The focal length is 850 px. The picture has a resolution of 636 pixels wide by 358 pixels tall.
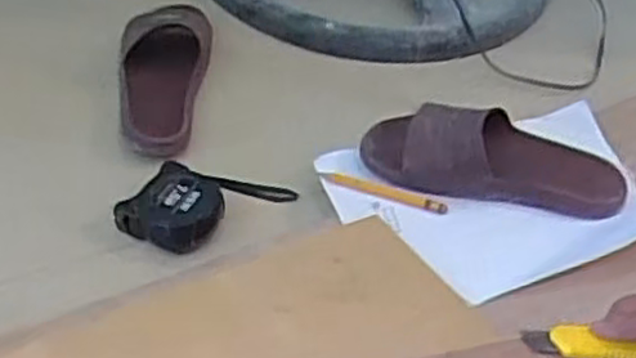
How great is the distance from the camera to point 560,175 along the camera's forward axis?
83.1 cm

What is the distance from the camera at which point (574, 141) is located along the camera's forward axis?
2.871ft

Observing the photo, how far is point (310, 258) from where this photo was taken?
2.506 feet

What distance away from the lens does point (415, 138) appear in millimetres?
828

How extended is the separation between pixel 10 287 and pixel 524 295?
1.449 ft

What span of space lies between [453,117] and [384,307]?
20.5 cm

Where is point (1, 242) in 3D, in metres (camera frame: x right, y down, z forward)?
(-0.285, 0.058, 0.738)

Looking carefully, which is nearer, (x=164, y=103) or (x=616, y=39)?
(x=164, y=103)

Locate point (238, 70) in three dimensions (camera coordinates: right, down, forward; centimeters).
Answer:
(-9.0, -12.3, 96.6)

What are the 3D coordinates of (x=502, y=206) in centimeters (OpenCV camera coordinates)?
(16.5, 2.6, 81.7)

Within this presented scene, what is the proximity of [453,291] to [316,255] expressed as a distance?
0.120 m

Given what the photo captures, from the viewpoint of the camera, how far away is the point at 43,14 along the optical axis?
116.1 cm

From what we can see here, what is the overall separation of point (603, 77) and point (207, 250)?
1.714ft

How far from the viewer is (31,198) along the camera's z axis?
0.773 metres

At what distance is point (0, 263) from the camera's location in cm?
73.1

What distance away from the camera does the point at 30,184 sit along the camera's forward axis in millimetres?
778

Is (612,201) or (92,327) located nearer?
(92,327)

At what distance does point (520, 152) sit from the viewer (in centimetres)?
83.1

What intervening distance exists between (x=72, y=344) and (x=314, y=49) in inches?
19.23

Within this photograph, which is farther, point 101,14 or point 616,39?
point 101,14

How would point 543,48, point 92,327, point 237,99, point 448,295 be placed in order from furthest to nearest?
1. point 543,48
2. point 237,99
3. point 448,295
4. point 92,327

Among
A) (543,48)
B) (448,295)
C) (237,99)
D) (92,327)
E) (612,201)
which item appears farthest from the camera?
(543,48)

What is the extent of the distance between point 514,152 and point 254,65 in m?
0.309
